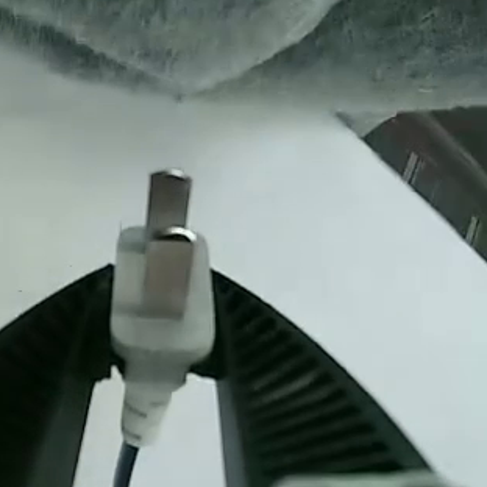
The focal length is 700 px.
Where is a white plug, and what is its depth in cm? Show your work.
Location: (163, 328)
Edges: (113, 309), (213, 309)
Span in pixels = 213 - 113 = 100 px
True span ≈ 1.7 cm
Distance = focal length × true span / span in pixels = 700 × 1.7 / 100 = 11.9 cm
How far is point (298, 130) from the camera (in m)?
0.386
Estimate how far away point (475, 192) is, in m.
1.715
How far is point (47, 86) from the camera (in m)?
0.317
